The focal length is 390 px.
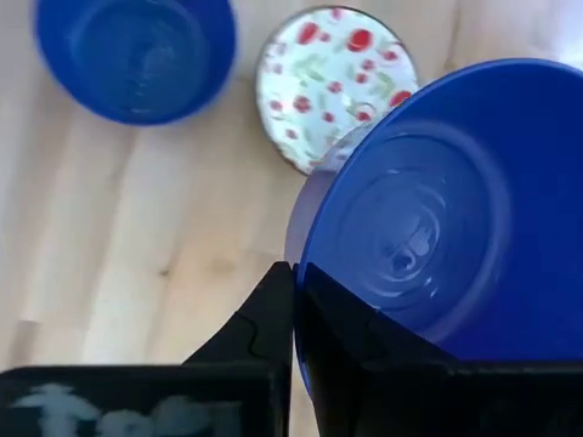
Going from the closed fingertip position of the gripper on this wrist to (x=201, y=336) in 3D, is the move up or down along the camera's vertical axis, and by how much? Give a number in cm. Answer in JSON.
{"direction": "down", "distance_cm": 6.9}

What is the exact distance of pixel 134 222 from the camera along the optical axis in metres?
0.273

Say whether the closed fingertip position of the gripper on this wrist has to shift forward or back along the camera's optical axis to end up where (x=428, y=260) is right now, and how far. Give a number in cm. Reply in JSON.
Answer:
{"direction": "forward", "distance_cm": 5.2}

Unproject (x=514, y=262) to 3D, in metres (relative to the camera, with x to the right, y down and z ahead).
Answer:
(0.089, 0.018, 0.164)

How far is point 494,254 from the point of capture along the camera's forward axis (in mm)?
166

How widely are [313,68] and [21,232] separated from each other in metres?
0.238

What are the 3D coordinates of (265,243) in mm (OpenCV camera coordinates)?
(-21, 19, 305)

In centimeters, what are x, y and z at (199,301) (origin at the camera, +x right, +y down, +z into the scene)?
(-6.8, 6.2, 28.9)

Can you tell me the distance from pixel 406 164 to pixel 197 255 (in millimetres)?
186

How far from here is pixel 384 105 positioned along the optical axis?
0.998 ft

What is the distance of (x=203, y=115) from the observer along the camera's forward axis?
289 millimetres

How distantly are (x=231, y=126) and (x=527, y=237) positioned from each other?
0.682 ft

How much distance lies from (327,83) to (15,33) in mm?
220

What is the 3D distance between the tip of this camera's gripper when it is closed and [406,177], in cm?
6.5

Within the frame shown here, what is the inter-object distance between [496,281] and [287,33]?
0.193m

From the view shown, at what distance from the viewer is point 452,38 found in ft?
1.182

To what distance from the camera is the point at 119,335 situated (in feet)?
0.889

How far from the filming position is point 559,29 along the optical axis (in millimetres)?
400

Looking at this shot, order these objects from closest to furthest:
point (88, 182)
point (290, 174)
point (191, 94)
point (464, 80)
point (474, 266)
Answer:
point (464, 80) → point (474, 266) → point (88, 182) → point (191, 94) → point (290, 174)

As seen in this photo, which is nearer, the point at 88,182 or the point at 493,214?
the point at 493,214

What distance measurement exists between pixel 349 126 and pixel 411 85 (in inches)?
2.11

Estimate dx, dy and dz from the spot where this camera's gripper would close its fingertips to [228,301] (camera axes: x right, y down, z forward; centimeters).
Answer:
(-5.1, 4.4, 18.6)

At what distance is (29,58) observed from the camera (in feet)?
0.821

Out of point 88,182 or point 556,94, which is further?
point 88,182

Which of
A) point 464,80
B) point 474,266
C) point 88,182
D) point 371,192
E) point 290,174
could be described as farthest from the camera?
point 290,174

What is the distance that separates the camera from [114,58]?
0.878 feet
